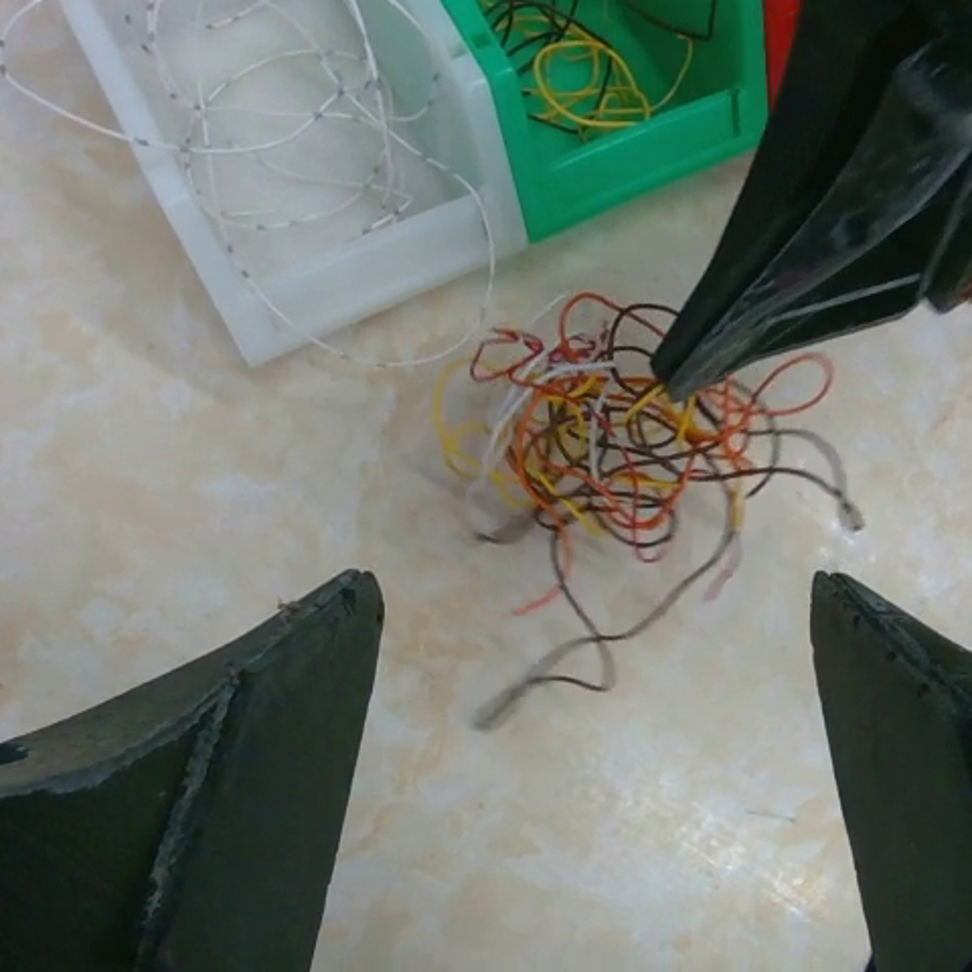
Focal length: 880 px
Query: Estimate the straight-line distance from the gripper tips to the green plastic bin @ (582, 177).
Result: 9.8 in
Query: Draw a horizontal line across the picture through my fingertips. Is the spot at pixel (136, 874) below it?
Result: yes
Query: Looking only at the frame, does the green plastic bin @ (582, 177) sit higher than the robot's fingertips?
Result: yes
